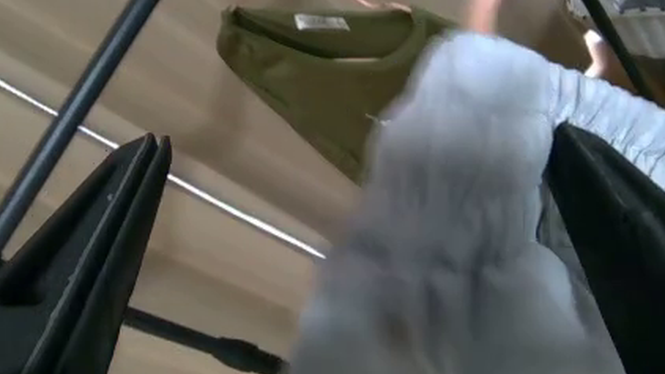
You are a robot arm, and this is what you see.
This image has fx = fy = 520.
**Is it more than 50 centimeters from the camera to the surface at [219, 112]? Yes or no?**
yes

**Where along the depth axis is the surface at [248, 32], counting from the camera? In cm, please. Leave out the unit.**
45.7

**From where the camera is, is the surface at [230, 256] the more distant one compared to the surface at [186, 68]? Yes or no?**
yes

**Does the surface at [174, 123] sit beyond the 90 centimeters mark from the camera? Yes or no?**
no

**I want to know how far the surface at [323, 2] is from the camera. In cm, please. Leave out the unit.**
79.3

**What's the camera's distance to the surface at [252, 179]? In cm, please. Leave out the unit.**
77.7

